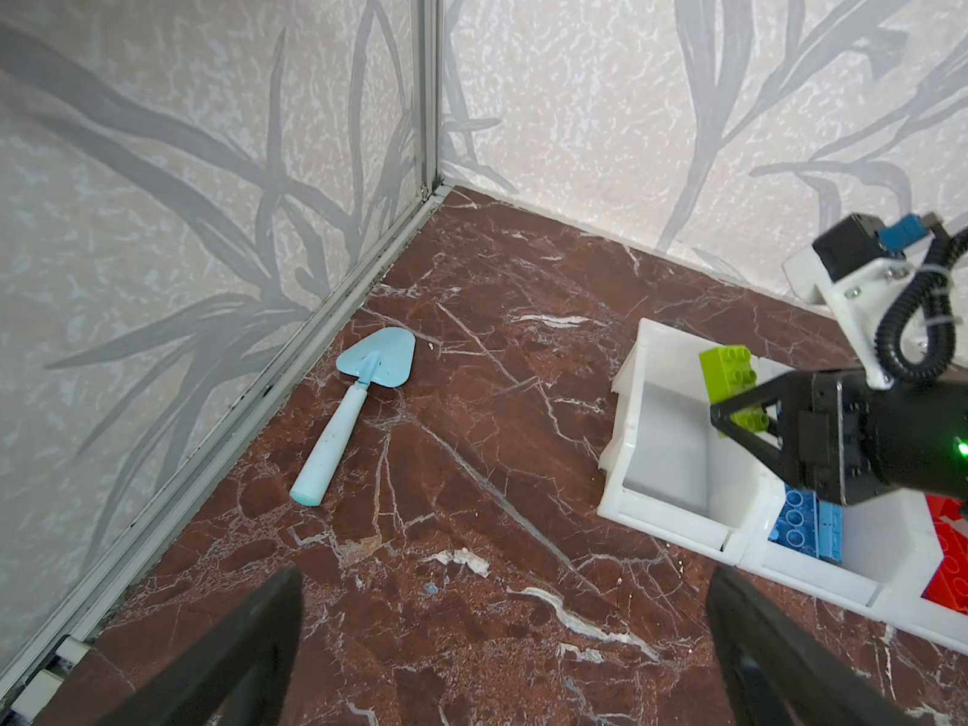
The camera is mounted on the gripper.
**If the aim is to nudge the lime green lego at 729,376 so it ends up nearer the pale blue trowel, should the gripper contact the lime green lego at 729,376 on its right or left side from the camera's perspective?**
Right.

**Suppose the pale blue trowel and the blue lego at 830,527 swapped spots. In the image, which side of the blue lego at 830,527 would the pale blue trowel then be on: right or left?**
Right.

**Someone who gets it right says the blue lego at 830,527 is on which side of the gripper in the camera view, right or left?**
Right.

